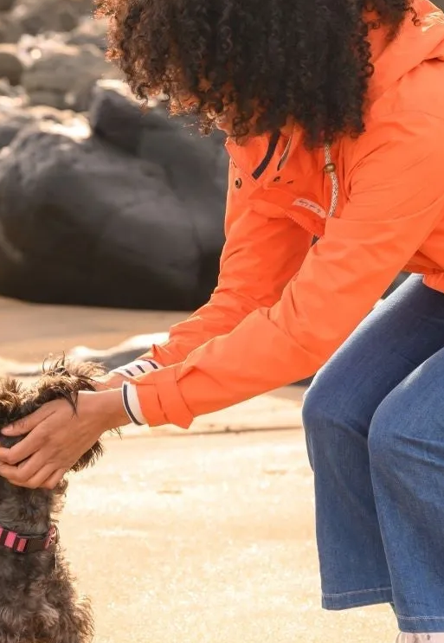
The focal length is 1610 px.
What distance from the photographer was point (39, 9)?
29865mm

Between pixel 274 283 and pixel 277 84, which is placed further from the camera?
pixel 274 283

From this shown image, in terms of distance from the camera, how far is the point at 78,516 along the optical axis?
6.08m

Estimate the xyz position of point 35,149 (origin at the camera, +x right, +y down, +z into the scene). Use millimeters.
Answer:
(-1313, -1208, 11383)

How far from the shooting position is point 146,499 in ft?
20.6

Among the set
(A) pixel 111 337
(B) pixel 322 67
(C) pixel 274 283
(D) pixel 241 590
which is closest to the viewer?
(B) pixel 322 67

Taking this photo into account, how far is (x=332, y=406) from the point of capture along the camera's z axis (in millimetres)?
4096

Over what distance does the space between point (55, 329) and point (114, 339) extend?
722 millimetres

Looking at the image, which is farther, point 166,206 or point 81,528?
point 166,206

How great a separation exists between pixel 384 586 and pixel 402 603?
26 cm

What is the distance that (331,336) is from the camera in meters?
3.63

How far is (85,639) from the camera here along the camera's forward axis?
388 cm

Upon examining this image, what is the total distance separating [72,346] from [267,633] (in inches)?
193

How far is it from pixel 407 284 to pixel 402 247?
0.74 m

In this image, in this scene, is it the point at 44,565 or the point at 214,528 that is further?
the point at 214,528

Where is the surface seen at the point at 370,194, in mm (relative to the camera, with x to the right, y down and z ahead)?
(331, -284, 3602)

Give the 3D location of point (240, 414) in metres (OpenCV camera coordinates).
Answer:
(0.09, 0.46, 7.87)

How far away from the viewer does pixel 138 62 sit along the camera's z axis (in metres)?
3.68

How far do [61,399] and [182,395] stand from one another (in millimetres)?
276

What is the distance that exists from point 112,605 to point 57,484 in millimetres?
1524

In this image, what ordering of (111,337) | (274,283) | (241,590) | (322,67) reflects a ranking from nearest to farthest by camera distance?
(322,67), (274,283), (241,590), (111,337)

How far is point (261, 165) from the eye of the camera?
3.93 metres

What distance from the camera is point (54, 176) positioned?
11.1 meters
